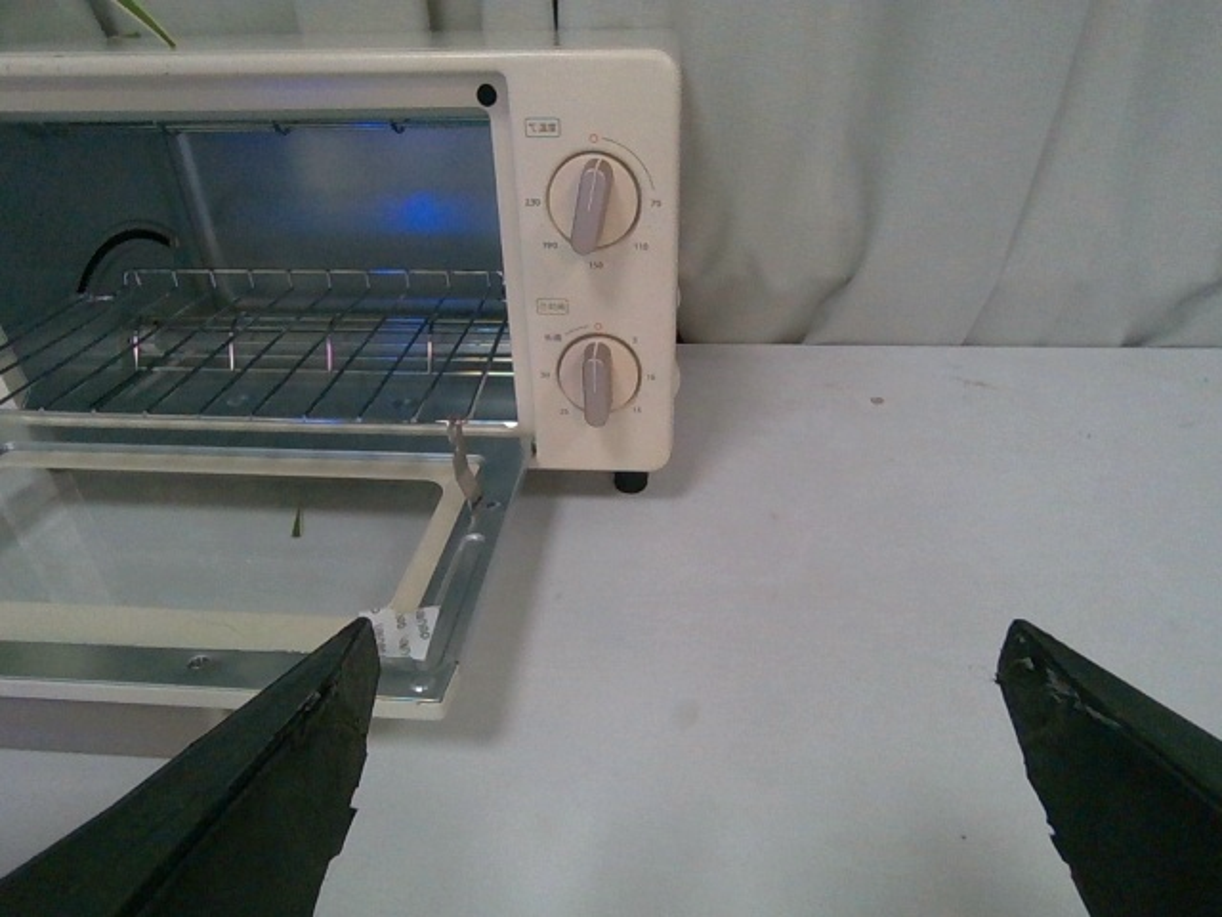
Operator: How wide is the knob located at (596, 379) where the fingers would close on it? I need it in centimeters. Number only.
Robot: 3.4
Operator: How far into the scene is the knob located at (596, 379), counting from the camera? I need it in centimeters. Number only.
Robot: 31.5
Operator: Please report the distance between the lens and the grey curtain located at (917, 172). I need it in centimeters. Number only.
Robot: 47.1
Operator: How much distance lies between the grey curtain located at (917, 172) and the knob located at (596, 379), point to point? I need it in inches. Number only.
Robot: 11.5
